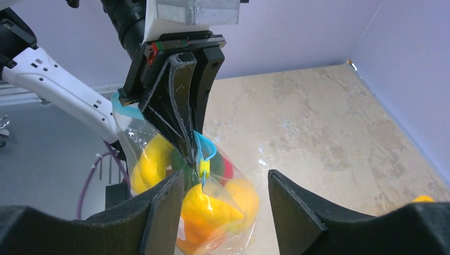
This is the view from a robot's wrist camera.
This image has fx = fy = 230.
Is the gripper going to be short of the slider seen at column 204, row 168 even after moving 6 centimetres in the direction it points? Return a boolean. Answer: False
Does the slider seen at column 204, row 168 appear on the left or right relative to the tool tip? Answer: With the gripper as reference, the slider seen at column 204, row 168 sits to the left.
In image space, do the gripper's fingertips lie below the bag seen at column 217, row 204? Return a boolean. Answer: False.
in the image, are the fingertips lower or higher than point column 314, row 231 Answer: In the image, the fingertips appear higher than point column 314, row 231.
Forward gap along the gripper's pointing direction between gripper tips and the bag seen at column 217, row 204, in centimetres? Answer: The along-axis distance from the fingertips to the bag seen at column 217, row 204 works out to 3.1 centimetres.
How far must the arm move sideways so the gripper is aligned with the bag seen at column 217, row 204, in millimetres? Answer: For the fingers to line up with the bag seen at column 217, row 204, the hand should shift 11 millimetres left.
